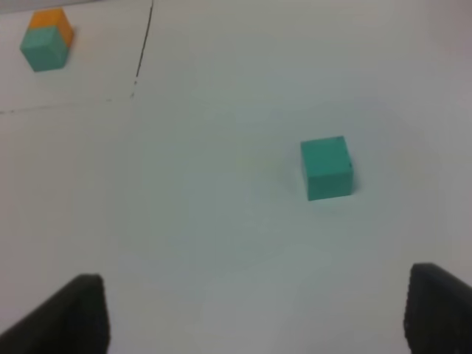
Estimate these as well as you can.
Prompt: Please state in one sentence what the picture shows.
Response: The picture shows a pale surface with a teal block near the right of centre, teal and orange blocks at the upper left, and dark gripper parts at the lower corners.

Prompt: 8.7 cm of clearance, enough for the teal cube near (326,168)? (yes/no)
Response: Yes.

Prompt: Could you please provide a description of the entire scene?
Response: A pale, largely empty surface fills most of the view, with thin dark lines visible towards the upper left. A teal block rests to the right of centre, while another teal block and an orange one sit close together at the upper left. Two dark, blurred gripper fingers intrude from the lower left and lower right corners.

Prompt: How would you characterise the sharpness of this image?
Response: The image is somewhat soft and lacks fine detail.

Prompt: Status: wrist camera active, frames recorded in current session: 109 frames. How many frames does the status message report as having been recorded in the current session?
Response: The status message reports 109 frames.

